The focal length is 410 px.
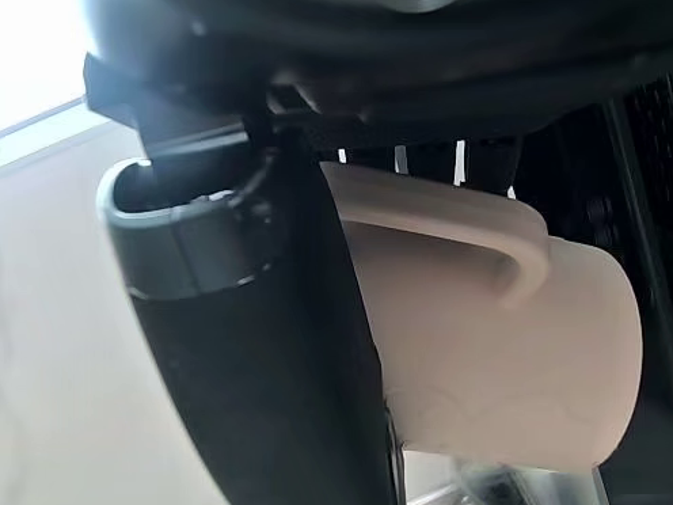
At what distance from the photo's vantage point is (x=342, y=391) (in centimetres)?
7.6

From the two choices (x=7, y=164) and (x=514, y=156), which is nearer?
(x=514, y=156)

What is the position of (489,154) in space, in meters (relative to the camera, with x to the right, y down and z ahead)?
(0.048, -0.031, 0.125)

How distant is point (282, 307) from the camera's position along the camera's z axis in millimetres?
65

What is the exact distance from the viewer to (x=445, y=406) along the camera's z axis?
10.8 cm

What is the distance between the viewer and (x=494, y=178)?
0.430ft

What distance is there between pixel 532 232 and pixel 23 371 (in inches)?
42.79

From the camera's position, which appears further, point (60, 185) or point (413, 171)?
point (60, 185)

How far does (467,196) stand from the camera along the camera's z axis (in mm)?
93

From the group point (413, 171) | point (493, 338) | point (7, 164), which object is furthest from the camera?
point (7, 164)

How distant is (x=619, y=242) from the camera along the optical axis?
347mm

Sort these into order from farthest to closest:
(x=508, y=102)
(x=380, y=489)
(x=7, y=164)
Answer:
(x=7, y=164) → (x=380, y=489) → (x=508, y=102)

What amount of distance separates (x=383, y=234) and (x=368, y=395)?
0.04m

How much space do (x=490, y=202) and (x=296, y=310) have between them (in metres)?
0.05

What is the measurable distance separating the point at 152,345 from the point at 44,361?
102.7 centimetres

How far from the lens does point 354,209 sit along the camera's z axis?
3.63 inches

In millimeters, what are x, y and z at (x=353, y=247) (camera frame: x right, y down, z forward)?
(4, -1, 101)

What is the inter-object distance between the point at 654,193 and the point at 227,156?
415 mm

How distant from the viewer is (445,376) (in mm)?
107

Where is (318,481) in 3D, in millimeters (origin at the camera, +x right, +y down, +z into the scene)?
(-3, 43, 78)

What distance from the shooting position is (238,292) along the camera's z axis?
0.06m

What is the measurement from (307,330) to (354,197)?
3.7 cm
